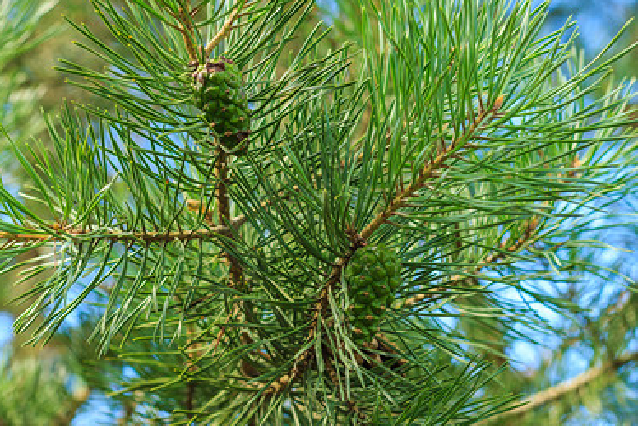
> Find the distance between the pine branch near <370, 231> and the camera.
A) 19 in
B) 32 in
A
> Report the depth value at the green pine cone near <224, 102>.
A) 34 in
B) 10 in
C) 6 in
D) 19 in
D
